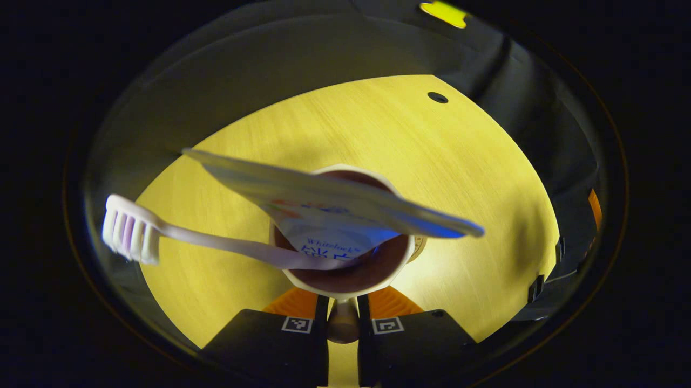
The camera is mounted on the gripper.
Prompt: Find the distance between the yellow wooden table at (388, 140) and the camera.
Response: 0.266 m

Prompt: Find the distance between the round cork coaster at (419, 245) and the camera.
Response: 0.203 m

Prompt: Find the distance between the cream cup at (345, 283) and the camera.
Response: 0.085 m

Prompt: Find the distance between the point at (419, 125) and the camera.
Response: 0.280 m

